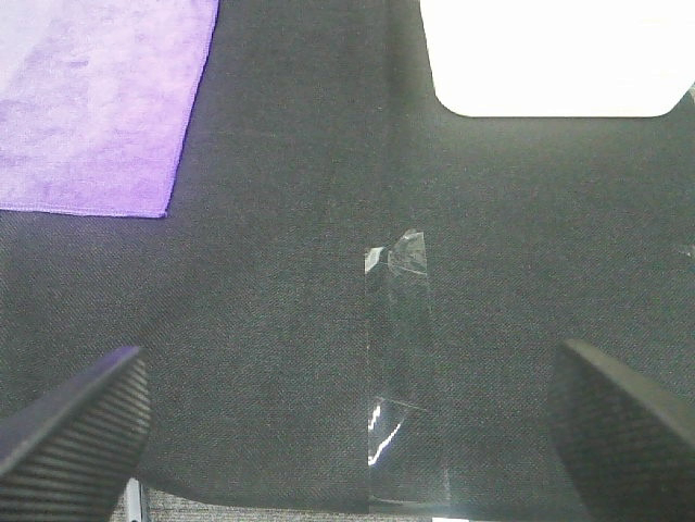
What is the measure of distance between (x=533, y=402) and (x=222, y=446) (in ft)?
0.616

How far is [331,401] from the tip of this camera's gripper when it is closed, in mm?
220

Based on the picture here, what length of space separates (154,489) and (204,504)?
29mm

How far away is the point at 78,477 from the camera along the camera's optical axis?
91 millimetres

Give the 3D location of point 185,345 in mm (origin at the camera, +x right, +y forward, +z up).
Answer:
(-104, 349, -66)

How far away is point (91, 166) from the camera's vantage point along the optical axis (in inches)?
17.03

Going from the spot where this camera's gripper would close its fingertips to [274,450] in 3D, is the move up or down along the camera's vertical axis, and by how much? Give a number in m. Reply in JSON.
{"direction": "down", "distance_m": 0.089}

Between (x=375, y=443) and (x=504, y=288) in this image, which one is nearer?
(x=375, y=443)

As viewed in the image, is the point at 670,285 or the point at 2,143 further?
the point at 2,143

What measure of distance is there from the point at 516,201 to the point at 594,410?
332 mm

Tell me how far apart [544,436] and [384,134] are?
0.258 m

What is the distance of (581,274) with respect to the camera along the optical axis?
15.10 inches

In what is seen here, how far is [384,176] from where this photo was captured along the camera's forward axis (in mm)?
429

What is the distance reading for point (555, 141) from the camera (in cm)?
45.4

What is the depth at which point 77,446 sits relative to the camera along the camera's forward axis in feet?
0.297

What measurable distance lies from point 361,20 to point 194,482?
0.435 meters

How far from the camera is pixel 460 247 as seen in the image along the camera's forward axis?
0.394 m

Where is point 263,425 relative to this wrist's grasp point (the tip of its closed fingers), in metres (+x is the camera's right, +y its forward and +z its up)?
(-0.050, 0.202, -0.077)

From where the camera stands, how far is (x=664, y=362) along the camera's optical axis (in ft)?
1.147

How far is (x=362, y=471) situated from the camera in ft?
1.015

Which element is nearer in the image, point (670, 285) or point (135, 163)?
point (670, 285)

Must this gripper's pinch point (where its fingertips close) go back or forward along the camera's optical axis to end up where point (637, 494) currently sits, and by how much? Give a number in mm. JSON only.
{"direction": "back", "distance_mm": 30}

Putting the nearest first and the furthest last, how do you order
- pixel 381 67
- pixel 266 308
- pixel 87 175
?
1. pixel 266 308
2. pixel 87 175
3. pixel 381 67

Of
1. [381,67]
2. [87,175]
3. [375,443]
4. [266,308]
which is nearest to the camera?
[375,443]

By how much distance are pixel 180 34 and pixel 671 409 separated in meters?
0.531

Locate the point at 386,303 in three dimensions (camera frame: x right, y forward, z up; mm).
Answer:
(26, 367, -42)

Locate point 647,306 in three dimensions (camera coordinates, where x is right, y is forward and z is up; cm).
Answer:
(20.3, 37.2, -4.3)
